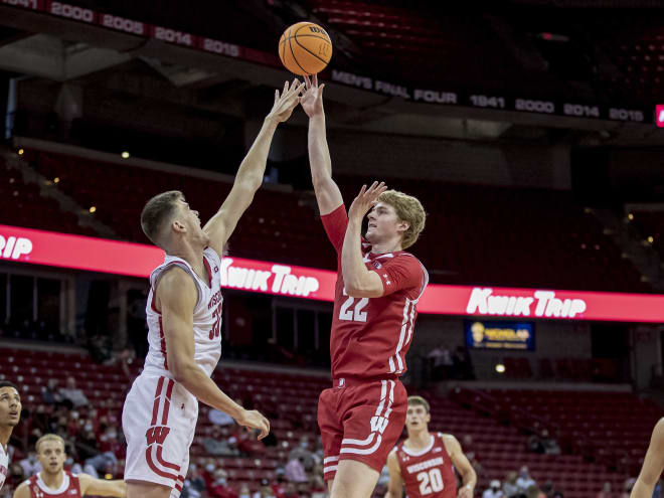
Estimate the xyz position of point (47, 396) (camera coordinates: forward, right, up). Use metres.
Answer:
(17.41, -4.48, -2.33)

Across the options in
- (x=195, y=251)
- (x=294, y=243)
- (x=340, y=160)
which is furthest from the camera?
(x=340, y=160)

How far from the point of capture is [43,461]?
9.34 m

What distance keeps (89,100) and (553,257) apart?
504 inches

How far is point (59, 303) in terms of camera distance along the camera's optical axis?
24.0 metres

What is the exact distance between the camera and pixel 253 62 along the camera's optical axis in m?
24.3

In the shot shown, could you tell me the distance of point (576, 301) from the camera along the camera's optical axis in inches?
1092

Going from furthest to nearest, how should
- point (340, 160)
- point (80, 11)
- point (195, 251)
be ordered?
point (340, 160), point (80, 11), point (195, 251)

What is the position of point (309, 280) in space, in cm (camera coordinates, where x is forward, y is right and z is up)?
(2431, -50, -69)

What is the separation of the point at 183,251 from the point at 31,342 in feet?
55.1

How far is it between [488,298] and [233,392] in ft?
26.6

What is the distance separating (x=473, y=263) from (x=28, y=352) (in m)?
12.6

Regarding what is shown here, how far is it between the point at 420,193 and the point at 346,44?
529 cm

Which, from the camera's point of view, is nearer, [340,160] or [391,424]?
[391,424]

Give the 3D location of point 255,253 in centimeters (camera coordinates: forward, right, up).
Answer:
(2400, -167, -9)

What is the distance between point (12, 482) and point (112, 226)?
965 cm

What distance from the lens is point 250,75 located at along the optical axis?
25.1m

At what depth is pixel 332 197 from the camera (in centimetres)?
629

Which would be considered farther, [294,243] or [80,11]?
[294,243]

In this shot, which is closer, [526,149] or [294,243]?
[294,243]

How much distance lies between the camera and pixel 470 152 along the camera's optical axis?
33.0 metres

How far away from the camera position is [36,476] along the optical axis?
9539 mm

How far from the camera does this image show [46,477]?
9.53 metres
